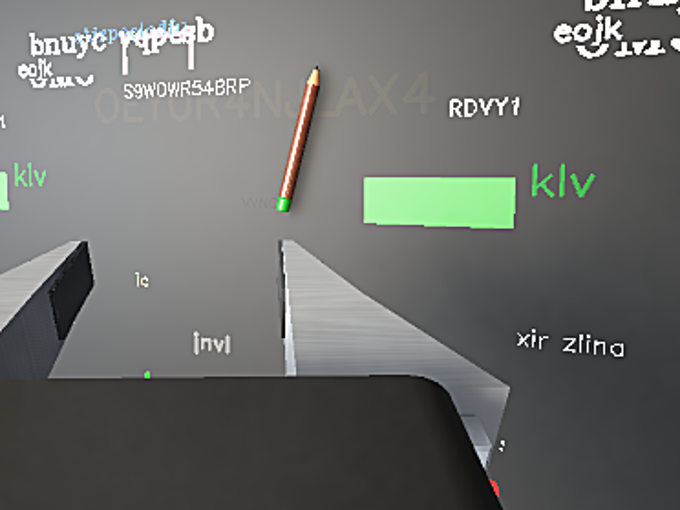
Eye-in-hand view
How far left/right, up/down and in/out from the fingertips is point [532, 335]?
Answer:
16.7 cm right, 11.0 cm down and 10.4 cm forward
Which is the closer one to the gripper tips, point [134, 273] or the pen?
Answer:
the pen
